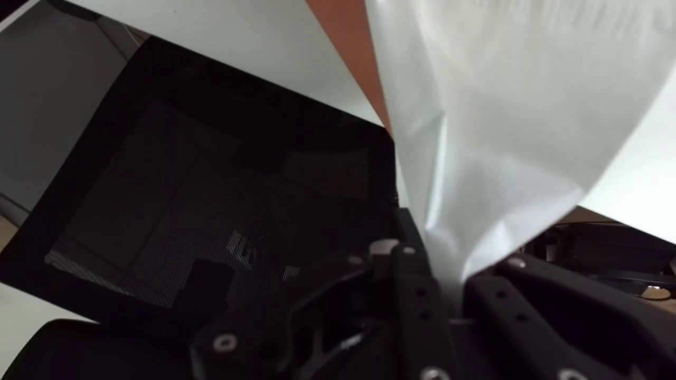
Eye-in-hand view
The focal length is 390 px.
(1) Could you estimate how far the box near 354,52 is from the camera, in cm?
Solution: 24.3 centimetres
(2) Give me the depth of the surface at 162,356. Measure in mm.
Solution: 453 millimetres
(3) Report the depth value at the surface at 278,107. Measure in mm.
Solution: 619 millimetres
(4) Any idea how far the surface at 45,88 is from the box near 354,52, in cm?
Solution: 126.5 centimetres
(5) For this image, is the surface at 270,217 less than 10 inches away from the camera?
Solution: no
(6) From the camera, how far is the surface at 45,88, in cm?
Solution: 113.6 centimetres
